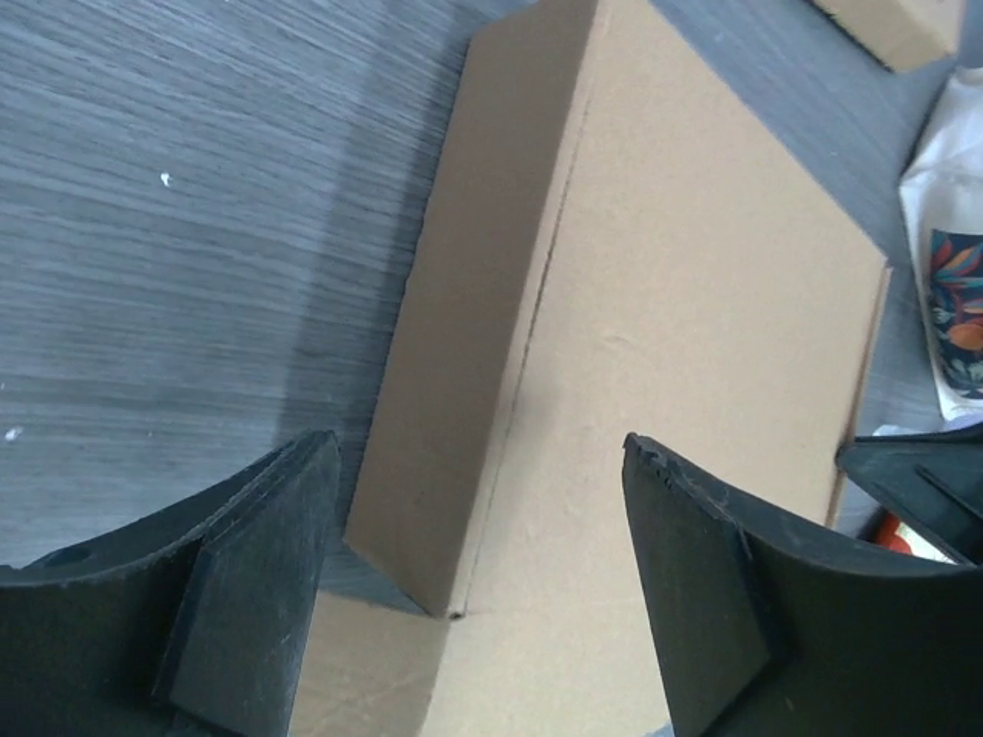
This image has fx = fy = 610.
how far is the hand from the cardboard at (910, 34) at the finger tips
Reply in plain English. About 43.5 centimetres.
Estimate the distance from the fingertips to the box at (633, 267). Reply in plain English. 8.1 centimetres from the fingertips.
